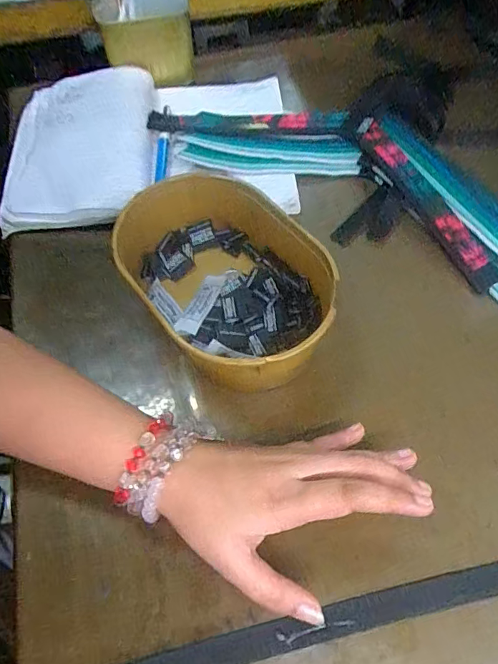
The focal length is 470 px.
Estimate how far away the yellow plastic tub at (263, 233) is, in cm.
37.4
